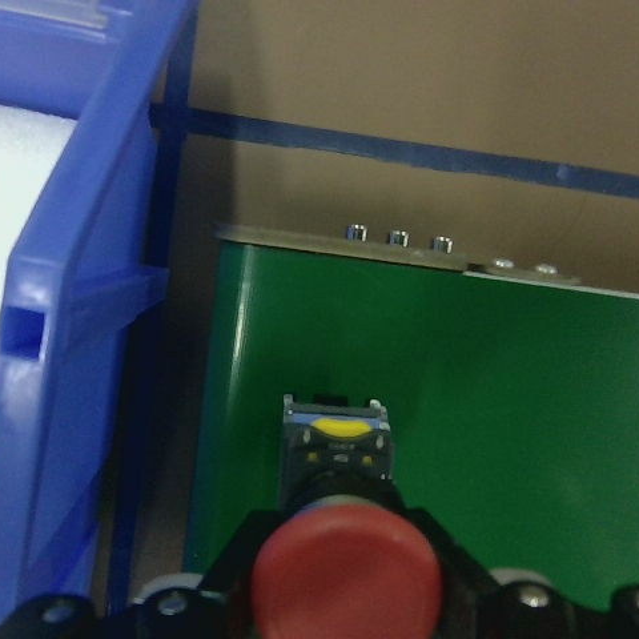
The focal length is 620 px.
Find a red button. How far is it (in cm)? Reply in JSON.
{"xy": [350, 571], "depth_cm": 12.1}
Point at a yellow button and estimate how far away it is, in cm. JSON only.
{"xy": [344, 429], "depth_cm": 16.9}
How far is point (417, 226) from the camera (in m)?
0.265
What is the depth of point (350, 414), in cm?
17.7
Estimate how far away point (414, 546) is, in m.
0.123
